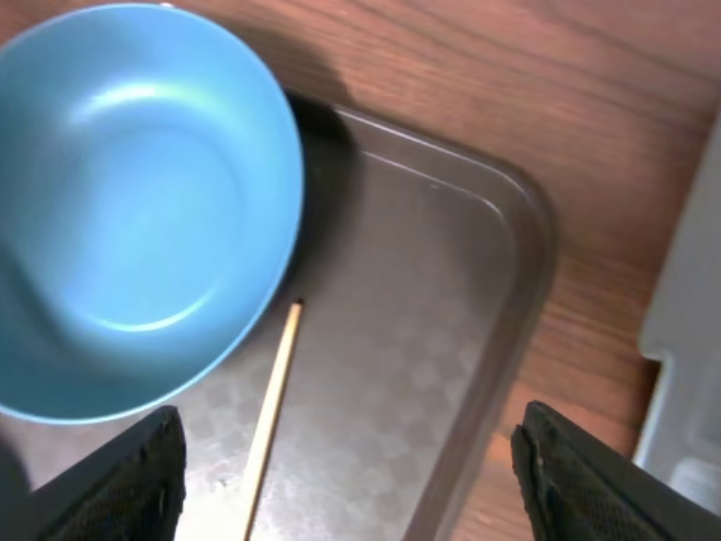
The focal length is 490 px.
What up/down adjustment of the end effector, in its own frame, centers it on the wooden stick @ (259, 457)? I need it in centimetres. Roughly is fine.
Down: 11 cm.

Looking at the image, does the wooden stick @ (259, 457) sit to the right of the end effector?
Nope.

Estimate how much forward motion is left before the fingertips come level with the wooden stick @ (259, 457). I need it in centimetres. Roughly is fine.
About 11 cm.

